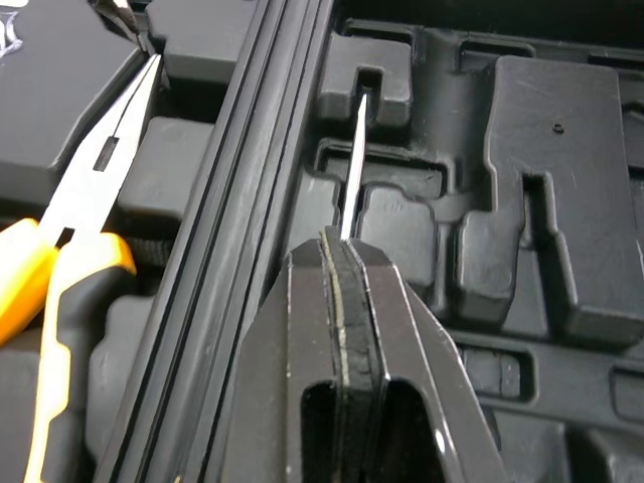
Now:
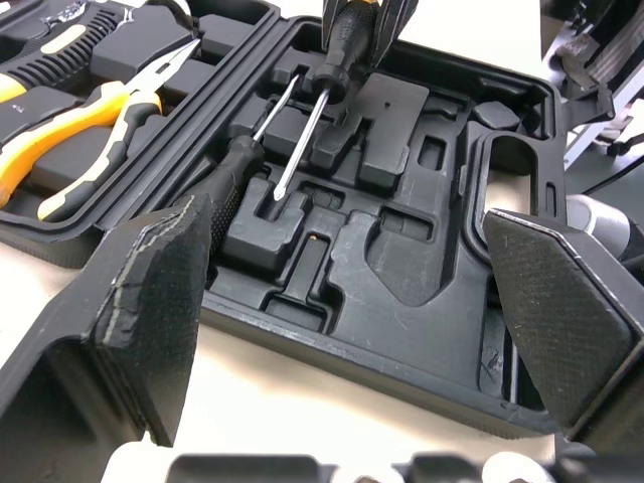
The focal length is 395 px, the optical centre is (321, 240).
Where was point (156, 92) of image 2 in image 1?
[109, 226]
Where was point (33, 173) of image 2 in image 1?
out of view
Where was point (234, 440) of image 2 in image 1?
out of view
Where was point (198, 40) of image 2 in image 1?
[158, 58]
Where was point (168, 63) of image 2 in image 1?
[114, 138]
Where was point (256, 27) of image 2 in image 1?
[262, 4]
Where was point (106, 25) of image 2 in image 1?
out of view
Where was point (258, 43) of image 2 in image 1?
[275, 42]
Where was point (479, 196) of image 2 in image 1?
out of view
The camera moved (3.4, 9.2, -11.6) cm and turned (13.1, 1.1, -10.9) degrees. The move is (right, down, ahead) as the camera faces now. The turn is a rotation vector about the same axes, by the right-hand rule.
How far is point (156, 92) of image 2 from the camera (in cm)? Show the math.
Same point in image 1: (109, 226)
Lens distortion: small
With the camera's turn undone = (109, 226) rotated by (-13.1, -1.1, 10.9) degrees = (96, 275)
Disparity in y = 275 - 92 = 183 px
Pixels from centre = 275 - 240 = 35 px
Depth = (focal length × move down - pixels from centre × move ahead) / disparity = (395 × 9.2 - 35 × (-11.6)) / 183 = (3634 - (-406)) / 183 = 4040 / 183 = 22.1 cm
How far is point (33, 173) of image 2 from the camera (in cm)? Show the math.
Same point in image 1: out of view, so can't triangulate
Depth ≈ 18.4 cm
